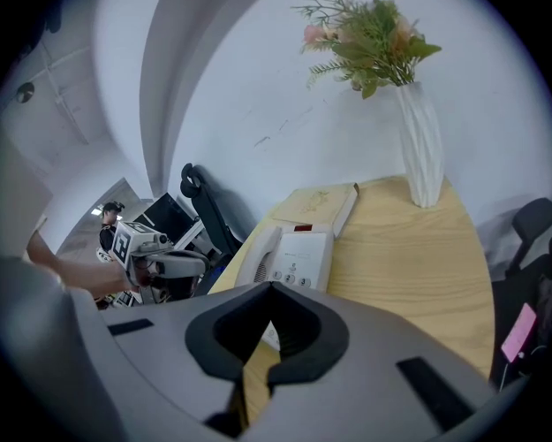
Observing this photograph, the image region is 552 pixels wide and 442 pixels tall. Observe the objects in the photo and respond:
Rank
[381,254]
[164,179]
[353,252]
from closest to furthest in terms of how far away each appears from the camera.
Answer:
[381,254] < [353,252] < [164,179]

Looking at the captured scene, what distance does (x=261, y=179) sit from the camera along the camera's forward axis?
55.6 cm

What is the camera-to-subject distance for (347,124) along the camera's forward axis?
0.867 feet

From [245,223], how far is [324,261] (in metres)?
0.83

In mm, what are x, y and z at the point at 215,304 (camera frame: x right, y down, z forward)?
(-35, 49, 67)

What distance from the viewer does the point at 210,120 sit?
0.45m

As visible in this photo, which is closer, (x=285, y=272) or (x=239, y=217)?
(x=285, y=272)

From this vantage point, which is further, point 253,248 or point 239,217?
point 239,217

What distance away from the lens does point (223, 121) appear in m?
0.43

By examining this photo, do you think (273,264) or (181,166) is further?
(181,166)

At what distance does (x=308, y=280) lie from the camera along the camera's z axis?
0.609ft

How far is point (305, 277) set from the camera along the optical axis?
0.19m

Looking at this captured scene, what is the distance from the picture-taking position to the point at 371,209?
0.27 metres

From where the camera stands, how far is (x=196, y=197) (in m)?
0.82

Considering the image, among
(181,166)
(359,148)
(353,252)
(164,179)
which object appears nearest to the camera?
(353,252)

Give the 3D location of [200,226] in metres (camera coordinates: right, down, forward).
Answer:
(-0.913, 0.073, 1.493)

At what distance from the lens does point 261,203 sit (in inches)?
27.02

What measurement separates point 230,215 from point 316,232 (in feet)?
2.92

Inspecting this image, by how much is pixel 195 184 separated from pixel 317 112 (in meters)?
0.83

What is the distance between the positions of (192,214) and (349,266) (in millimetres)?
1854

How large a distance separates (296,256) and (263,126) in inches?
16.01

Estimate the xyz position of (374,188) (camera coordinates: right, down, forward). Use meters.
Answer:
(0.264, -0.085, 0.307)

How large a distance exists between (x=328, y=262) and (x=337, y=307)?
0.14m
